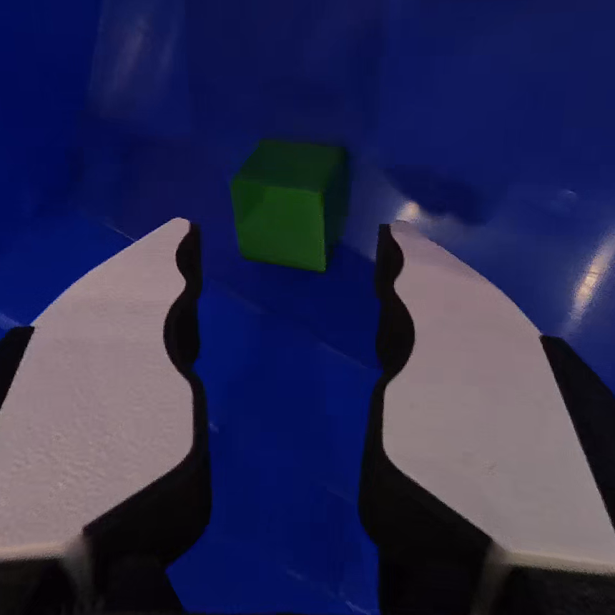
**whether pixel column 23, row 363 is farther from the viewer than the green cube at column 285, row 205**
no

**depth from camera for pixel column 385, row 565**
Depth: 17.7 cm.

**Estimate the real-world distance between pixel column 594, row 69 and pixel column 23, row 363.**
13.1 cm

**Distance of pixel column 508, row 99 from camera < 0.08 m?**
no

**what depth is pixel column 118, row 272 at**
Maybe 10.5 cm.

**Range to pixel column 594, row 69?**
About 12.8 cm from the camera.

